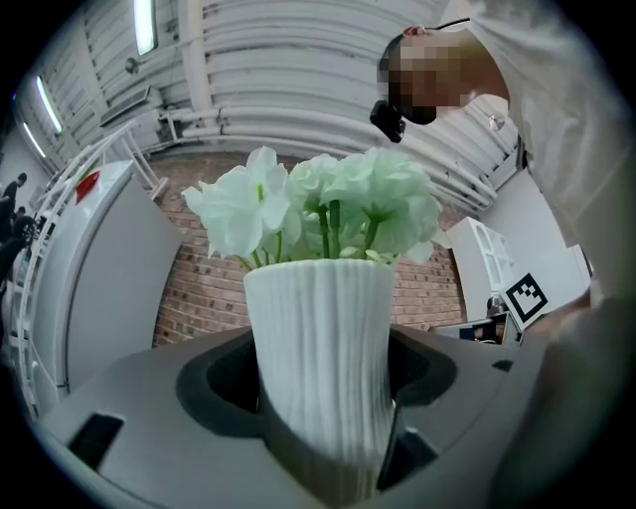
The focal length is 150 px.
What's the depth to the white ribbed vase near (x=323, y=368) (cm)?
approximately 5.0 cm
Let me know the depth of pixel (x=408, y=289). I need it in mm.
approximately 927 mm
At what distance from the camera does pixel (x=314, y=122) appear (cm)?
approximately 101.7 cm
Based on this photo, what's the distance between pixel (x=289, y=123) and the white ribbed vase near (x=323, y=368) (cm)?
approximately 154.6 cm
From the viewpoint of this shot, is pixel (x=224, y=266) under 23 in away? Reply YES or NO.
NO
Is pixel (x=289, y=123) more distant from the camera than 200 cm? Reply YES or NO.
NO
